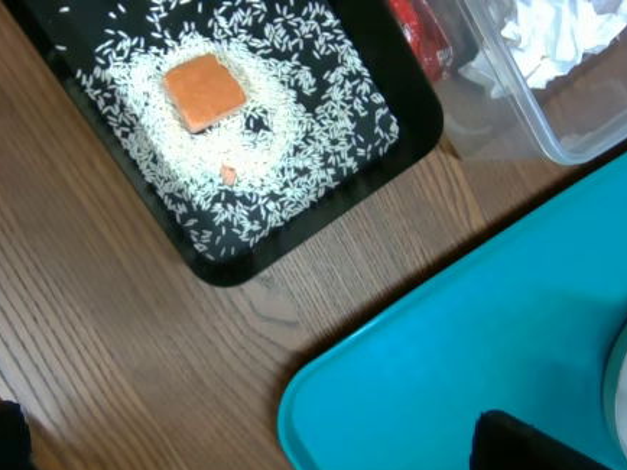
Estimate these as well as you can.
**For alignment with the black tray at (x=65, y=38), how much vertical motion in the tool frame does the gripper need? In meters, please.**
0.070 up

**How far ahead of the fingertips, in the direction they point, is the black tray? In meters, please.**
0.246

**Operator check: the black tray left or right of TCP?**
left

